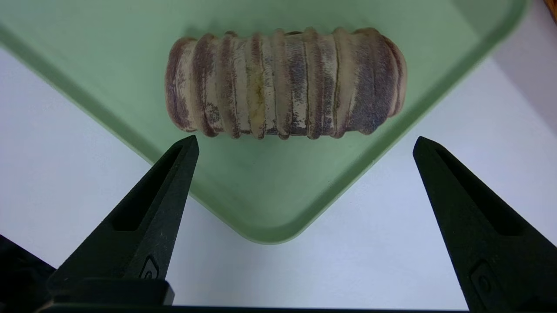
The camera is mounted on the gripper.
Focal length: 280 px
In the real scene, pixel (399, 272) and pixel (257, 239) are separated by 13.2 cm, point to point.
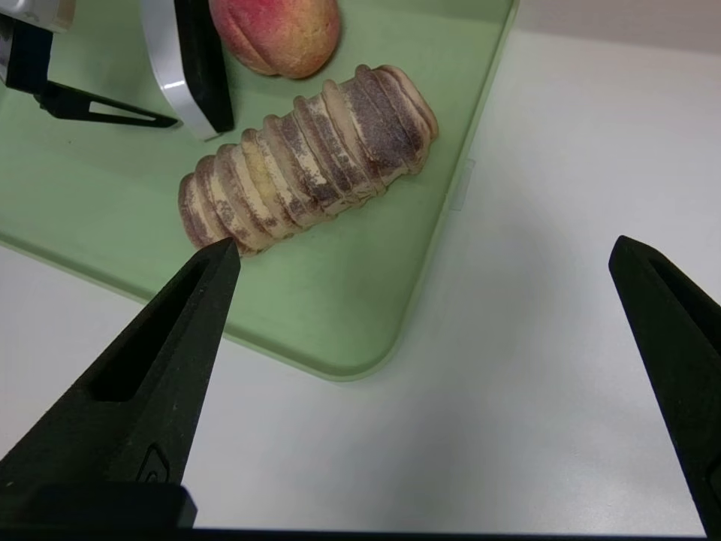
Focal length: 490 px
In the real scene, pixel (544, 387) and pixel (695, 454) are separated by 16.6 cm, point to point.
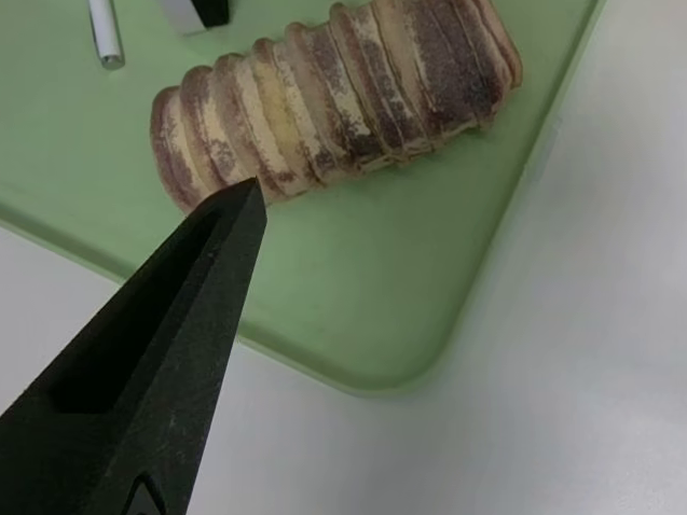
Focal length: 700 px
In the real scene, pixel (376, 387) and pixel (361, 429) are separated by 1.8 cm, point to point.
